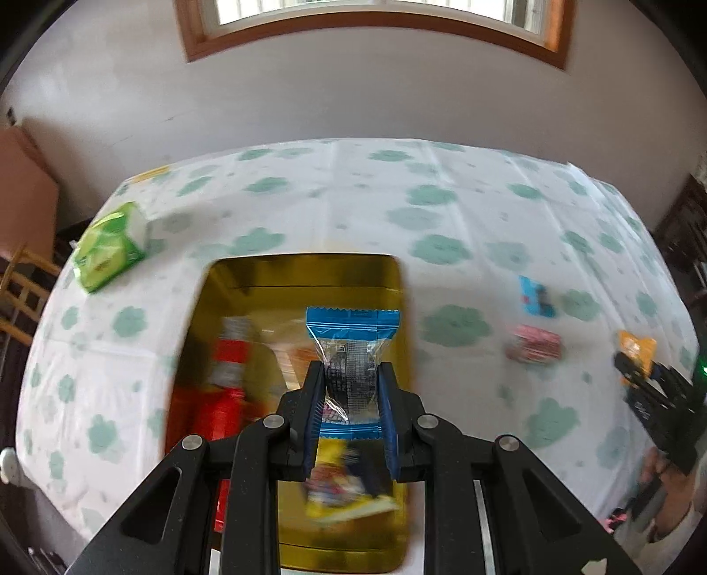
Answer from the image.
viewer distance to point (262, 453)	6.1 centimeters
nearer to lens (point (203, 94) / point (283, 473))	point (283, 473)
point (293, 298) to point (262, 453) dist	20.5 centimeters
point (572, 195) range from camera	35.5 centimeters
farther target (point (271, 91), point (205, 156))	point (271, 91)
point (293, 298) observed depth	25.9 centimeters
